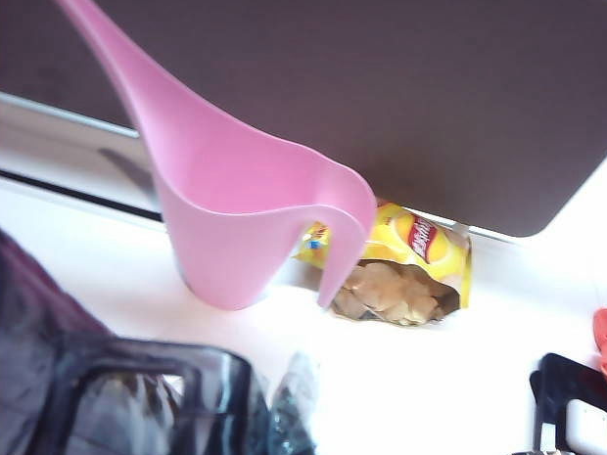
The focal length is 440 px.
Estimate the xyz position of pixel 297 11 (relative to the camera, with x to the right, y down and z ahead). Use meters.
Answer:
(-0.007, -0.229, 0.471)

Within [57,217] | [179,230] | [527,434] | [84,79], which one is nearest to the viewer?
[179,230]

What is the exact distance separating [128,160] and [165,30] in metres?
0.201

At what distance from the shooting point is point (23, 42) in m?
0.582

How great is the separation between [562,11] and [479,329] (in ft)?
1.180

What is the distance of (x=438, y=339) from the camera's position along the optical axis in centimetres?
53.3

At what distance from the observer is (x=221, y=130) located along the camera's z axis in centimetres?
43.3

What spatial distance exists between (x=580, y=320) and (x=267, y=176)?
1.511 ft

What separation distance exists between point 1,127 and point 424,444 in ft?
2.251

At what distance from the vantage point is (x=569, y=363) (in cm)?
52.6

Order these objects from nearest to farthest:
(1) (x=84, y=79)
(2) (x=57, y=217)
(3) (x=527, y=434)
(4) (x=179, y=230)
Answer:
(4) (x=179, y=230) < (3) (x=527, y=434) < (2) (x=57, y=217) < (1) (x=84, y=79)

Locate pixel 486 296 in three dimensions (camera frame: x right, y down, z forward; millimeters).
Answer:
(242, 92, 590)

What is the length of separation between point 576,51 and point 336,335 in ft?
1.273

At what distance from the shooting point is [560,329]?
575 millimetres

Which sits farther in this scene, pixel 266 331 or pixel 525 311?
pixel 525 311

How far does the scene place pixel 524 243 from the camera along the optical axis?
67.4 centimetres

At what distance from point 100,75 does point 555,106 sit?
0.561 m

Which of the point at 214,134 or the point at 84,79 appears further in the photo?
the point at 84,79

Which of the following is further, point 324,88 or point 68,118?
point 68,118

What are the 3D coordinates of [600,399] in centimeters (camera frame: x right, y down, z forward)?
(32.9, 19.1, 49.0)

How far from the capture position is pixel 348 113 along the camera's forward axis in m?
0.547

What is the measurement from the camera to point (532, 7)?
421 millimetres

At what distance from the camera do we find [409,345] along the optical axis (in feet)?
1.708
